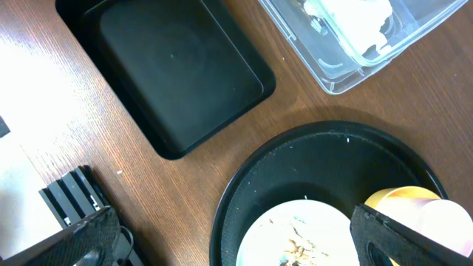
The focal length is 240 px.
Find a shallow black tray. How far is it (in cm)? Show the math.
Pixel: (332, 161)
Edge pixels: (217, 211), (412, 150)
Size in the image = sqrt((412 - 217)^2 + (211 - 150)^2) = 204 px
Real size ≈ 30.7 cm
Depth = focal length * real size / size in the image = 240 * 30.7 / 204 = 36.1 cm
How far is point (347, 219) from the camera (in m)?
0.349
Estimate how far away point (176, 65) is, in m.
0.357
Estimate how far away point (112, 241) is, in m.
0.092
